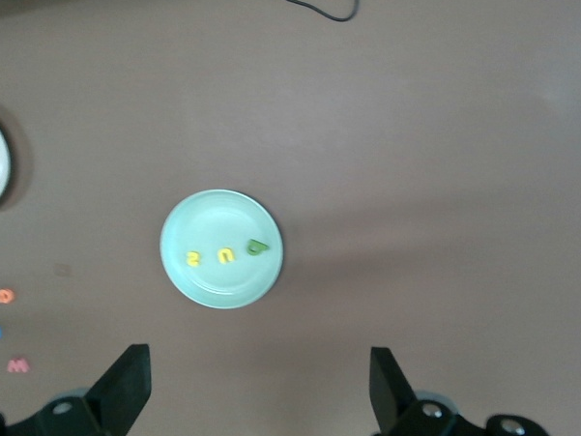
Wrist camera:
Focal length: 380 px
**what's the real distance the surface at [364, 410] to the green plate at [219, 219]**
About 41.9 centimeters.

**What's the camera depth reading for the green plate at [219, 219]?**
About 61.9 centimeters.

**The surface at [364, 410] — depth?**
About 65.4 centimeters.

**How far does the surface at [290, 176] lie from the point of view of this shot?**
About 60.3 centimeters.

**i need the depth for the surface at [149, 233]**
About 63.8 centimeters.

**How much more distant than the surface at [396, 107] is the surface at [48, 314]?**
About 10.3 centimeters.

